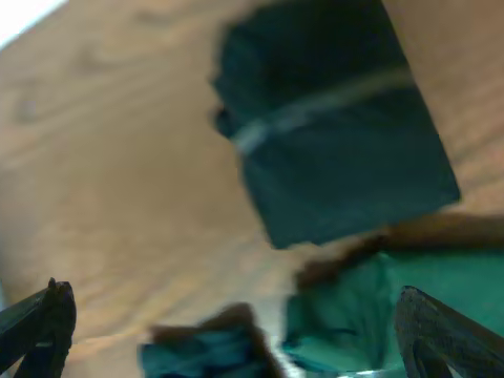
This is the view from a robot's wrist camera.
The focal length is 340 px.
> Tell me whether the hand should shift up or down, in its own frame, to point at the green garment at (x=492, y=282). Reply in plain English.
In the gripper frame, pointing straight at the green garment at (x=492, y=282) requires the gripper to move down.
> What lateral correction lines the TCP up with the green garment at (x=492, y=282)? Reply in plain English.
The sideways correction needed to align the end effector with the green garment at (x=492, y=282) is 153mm right.
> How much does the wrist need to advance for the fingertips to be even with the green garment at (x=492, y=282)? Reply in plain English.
To be level with the green garment at (x=492, y=282), the gripper must still advance 88mm.
